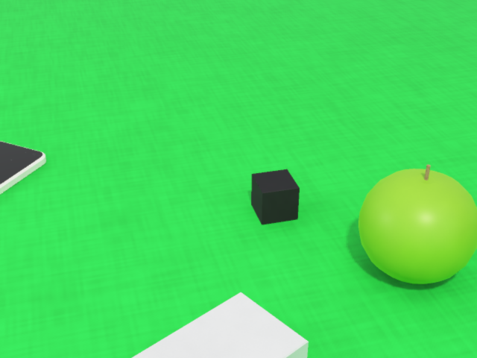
How far are the block seen at (x=274, y=196) and point (x=252, y=338) from each other?
Answer: Roughly 14.7 cm
Given point (x=279, y=343) and the block seen at (x=274, y=196), return the one closer to the camera.
Answer: Point (x=279, y=343)
Distance of point (x=416, y=189) from camera < 60 cm? Yes or no?
Answer: Yes
Point (x=252, y=338) nearer to the lens than point (x=53, y=271)? Yes or no?
Answer: Yes
Does point (x=411, y=270) or point (x=352, y=224) sit farther from the camera?
Answer: Point (x=352, y=224)
At what distance from the camera does point (x=226, y=312) appear?
Answer: Roughly 39.1 cm
